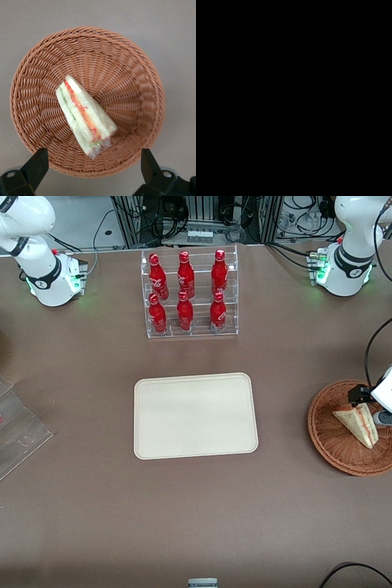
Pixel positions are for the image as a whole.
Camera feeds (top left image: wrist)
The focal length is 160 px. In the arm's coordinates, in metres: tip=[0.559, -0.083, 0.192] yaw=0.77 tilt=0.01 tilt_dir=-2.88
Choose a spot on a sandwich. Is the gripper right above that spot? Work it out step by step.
Sandwich: at (84, 116)
Going straight down, the gripper lands at: (99, 126)
Error right in the picture ≈ -0.025 m
Error up in the picture ≈ 0.012 m
Picture right, in the arm's axes = (cos(yaw), sin(yaw)) = (cos(0.77), sin(0.77)) = (0.718, 0.696)
Picture up, in the arm's axes = (-sin(yaw), cos(yaw)) = (-0.696, 0.718)
Move = error right * picture right + error up * picture up = -0.025 * (0.718, 0.696) + 0.012 * (-0.696, 0.718) = (-0.026, -0.009) m
Goal = tip + move = (0.559, -0.083) + (-0.026, -0.009) = (0.533, -0.092) m
Length of the move = sqrt((-0.026)^2 + (-0.009)^2) = 0.028 m
Lined up (within 0.02 m)? 0.028 >= 0.02, so no
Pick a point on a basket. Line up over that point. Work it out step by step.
Basket: at (37, 78)
Going straight down, the gripper lands at: (99, 126)
Error right in the picture ≈ -0.131 m
Error up in the picture ≈ 0.072 m
Picture right, in the arm's axes = (cos(yaw), sin(yaw)) = (cos(0.77), sin(0.77)) = (0.718, 0.696)
Picture up, in the arm's axes = (-sin(yaw), cos(yaw)) = (-0.696, 0.718)
Move = error right * picture right + error up * picture up = -0.131 * (0.718, 0.696) + 0.072 * (-0.696, 0.718) = (-0.144, -0.039) m
Goal = tip + move = (0.559, -0.083) + (-0.144, -0.039) = (0.415, -0.122) m
Length of the move = sqrt((-0.144)^2 + (-0.039)^2) = 0.149 m
Already lined up (within 0.02 m)? 0.149 >= 0.02, so no
